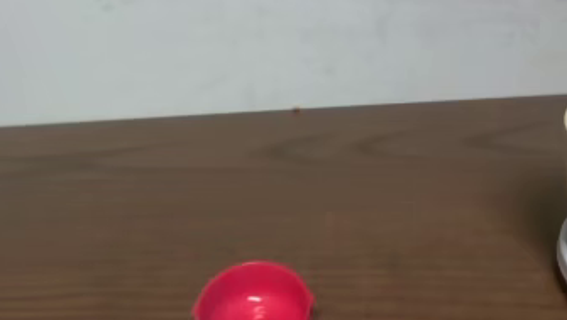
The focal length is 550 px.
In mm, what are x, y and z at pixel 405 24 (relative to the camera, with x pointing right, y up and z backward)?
(128, 141, -579)

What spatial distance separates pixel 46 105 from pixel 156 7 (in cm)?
17.3

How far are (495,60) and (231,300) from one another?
42.2cm

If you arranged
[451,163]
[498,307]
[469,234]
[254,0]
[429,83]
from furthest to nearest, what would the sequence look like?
[429,83] > [254,0] > [451,163] > [469,234] > [498,307]

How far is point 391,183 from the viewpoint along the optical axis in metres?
0.466

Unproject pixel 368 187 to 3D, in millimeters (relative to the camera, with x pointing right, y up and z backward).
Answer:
(72, -23, -464)

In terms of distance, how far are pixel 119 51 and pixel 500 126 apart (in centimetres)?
40.3

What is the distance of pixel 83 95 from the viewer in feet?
2.037

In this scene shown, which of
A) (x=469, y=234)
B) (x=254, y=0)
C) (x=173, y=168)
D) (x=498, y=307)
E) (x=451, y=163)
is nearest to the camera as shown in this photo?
(x=498, y=307)

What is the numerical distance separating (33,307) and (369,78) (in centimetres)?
40.4

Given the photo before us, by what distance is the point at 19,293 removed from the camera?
14.79 inches

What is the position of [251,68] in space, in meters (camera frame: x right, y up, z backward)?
(-0.034, 0.098, -0.605)

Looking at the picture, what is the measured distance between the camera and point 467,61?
59.8 centimetres

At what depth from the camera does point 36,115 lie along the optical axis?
0.633 meters

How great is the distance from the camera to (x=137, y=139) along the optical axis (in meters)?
0.582

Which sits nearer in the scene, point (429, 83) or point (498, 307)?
point (498, 307)

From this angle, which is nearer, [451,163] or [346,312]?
[346,312]

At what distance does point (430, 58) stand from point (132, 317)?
1.355 ft

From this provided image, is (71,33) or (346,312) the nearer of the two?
(346,312)

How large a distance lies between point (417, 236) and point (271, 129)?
228 millimetres

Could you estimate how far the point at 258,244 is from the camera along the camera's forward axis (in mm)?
405

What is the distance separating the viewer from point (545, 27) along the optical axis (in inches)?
22.78

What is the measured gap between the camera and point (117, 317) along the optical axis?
0.349 metres
